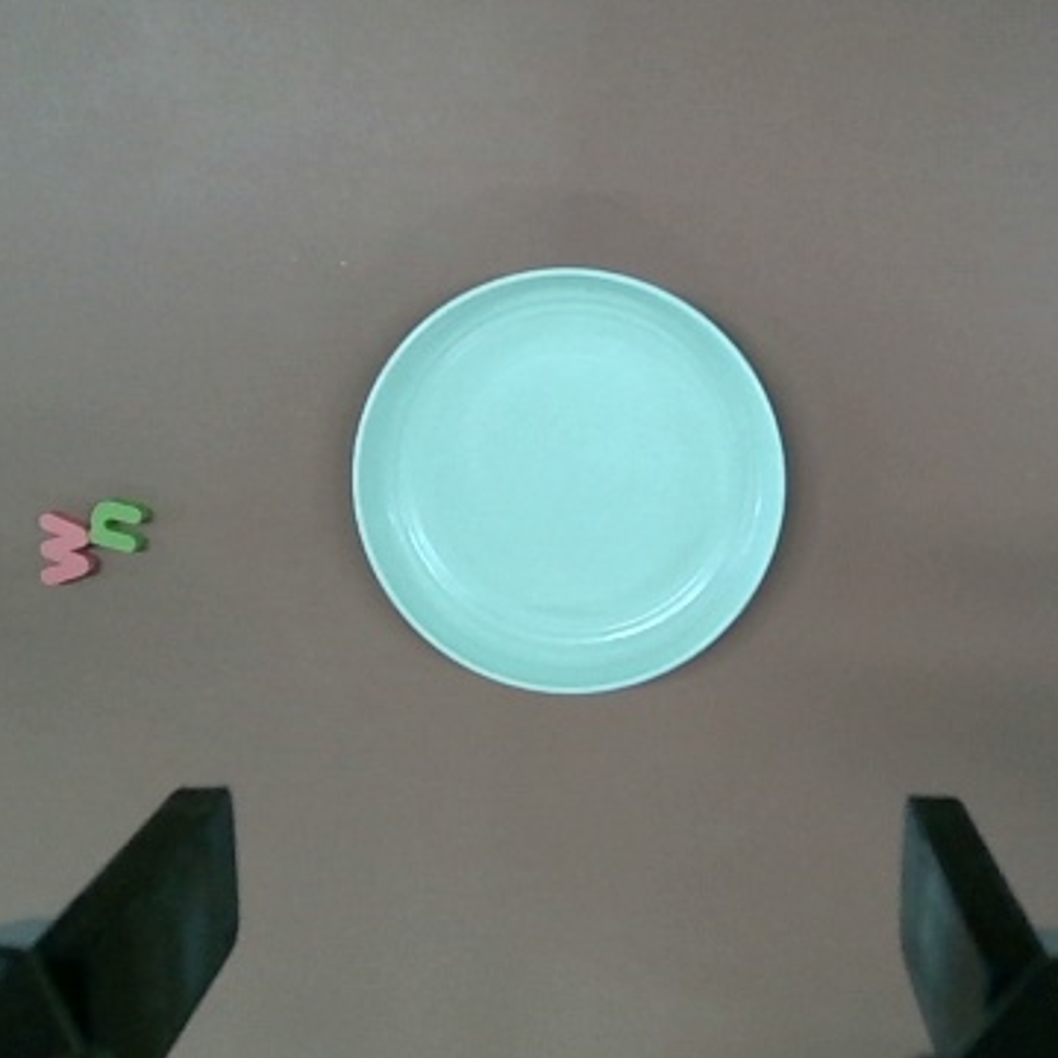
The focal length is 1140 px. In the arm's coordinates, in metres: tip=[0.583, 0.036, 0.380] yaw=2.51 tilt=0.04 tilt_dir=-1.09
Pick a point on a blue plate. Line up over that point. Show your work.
Blue plate: pixel (571, 448)
Going straight down, the gripper lands at: (654, 456)
Error right in the picture ≈ -0.040 m
Error up in the picture ≈ 0.004 m
Picture right, in the arm's axes = (cos(yaw), sin(yaw)) = (cos(2.51), sin(2.51)) = (-0.807, 0.590)
Picture up, in the arm's axes = (-sin(yaw), cos(yaw)) = (-0.590, -0.807)
Move = error right × picture right + error up × picture up = -0.040 × (-0.807, 0.590) + 0.004 × (-0.590, -0.807) = (0.030, -0.027) m
Goal = tip + move = (0.583, 0.036) + (0.030, -0.027) = (0.613, 0.009) m
Distance to move = √(0.030² + (-0.027)²) = 0.040 m
Already lined up (within 0.02 m)? 0.040 ≥ 0.02, so no
